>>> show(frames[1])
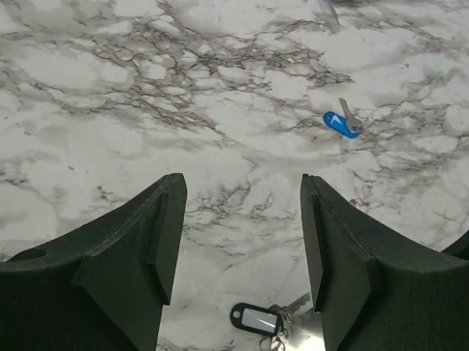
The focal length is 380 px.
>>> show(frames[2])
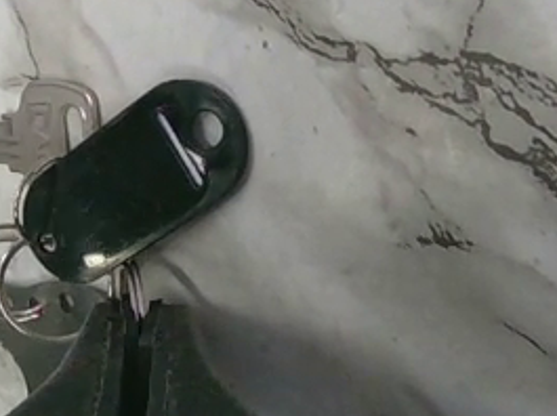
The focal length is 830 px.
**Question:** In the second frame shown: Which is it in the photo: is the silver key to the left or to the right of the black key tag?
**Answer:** Left.

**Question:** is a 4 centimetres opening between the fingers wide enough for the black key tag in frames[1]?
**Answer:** Yes.

